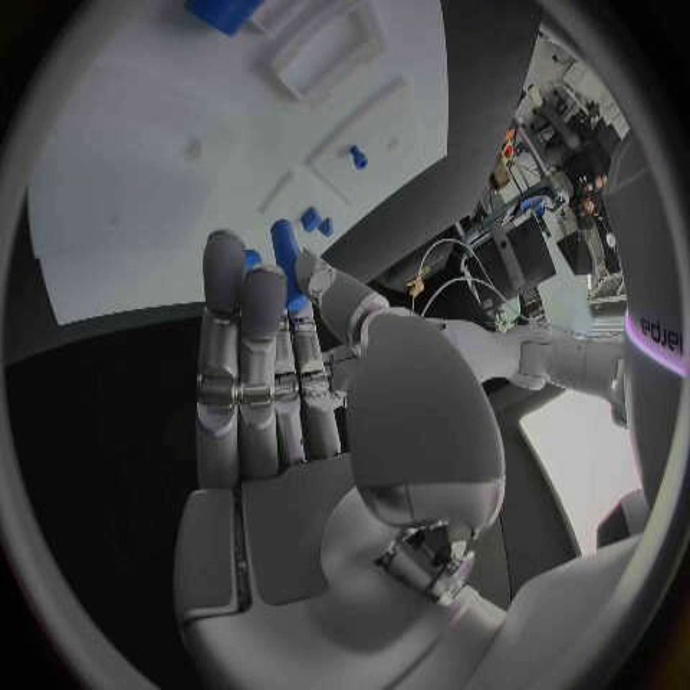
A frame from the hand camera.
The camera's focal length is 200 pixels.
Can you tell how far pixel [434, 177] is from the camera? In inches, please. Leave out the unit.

10.7

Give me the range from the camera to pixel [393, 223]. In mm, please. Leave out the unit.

376

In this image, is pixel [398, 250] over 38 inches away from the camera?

no

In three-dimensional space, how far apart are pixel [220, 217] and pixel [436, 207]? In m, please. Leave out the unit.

0.441

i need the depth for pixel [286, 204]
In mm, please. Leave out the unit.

191

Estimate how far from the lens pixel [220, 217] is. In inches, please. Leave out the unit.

6.1

